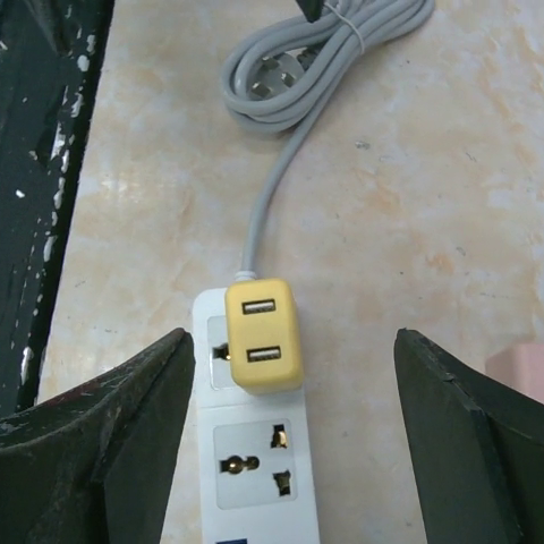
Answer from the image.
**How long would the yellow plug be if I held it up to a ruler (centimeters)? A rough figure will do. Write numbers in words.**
Four centimetres.

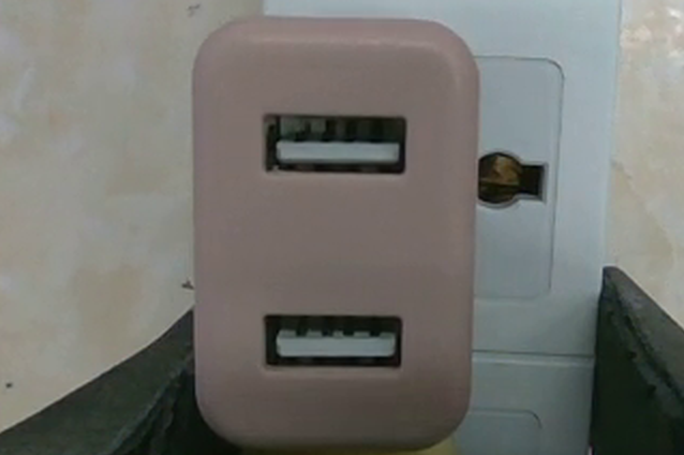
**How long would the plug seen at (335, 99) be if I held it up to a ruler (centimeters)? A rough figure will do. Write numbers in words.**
Four centimetres.

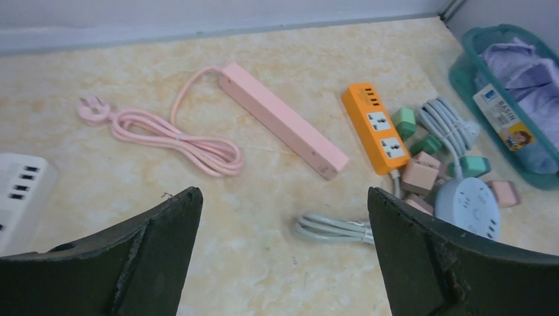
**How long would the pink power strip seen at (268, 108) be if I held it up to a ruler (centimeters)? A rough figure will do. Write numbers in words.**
Twenty-two centimetres.

